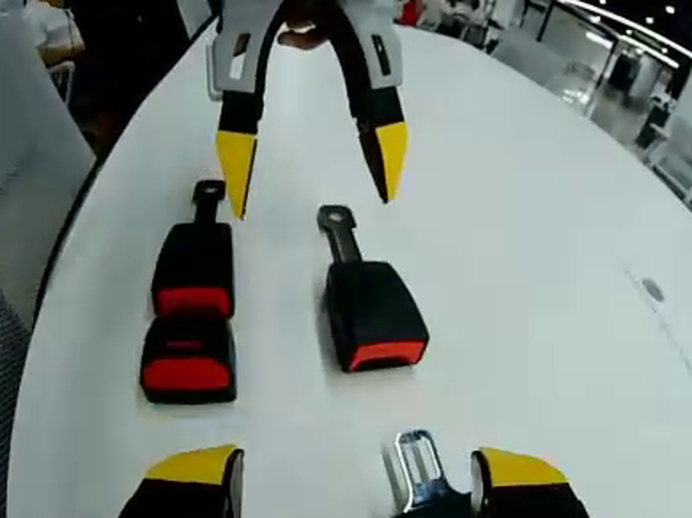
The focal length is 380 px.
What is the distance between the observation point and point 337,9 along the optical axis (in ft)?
0.602

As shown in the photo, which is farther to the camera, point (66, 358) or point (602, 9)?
point (602, 9)

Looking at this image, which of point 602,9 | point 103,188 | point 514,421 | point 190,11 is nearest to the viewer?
point 514,421

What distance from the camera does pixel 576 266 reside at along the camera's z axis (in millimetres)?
344

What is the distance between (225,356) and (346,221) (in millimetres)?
161

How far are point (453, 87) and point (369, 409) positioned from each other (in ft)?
2.443

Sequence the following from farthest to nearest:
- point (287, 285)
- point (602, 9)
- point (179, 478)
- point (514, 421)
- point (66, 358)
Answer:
point (602, 9), point (287, 285), point (514, 421), point (66, 358), point (179, 478)

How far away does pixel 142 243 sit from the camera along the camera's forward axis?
0.257m

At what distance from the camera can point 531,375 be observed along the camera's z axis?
0.234 metres

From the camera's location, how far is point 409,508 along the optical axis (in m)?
0.156

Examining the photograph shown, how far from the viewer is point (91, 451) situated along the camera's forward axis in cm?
14.5

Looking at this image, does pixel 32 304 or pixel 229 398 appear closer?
pixel 229 398

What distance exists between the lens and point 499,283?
298 mm

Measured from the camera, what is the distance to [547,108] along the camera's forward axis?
2.849 feet

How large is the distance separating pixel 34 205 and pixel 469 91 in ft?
2.698

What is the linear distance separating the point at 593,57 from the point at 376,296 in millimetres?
6086

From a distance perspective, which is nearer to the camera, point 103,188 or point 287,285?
point 287,285

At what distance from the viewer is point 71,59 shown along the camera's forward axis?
106.8 centimetres

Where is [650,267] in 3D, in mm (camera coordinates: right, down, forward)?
(414, 8, 389)

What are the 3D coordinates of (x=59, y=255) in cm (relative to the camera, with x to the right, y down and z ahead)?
(-22.2, -0.5, 23.0)

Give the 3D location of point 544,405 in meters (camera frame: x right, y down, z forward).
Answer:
(0.136, 0.099, 0.218)

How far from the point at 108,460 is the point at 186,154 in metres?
0.302

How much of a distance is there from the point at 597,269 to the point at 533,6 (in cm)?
617.7
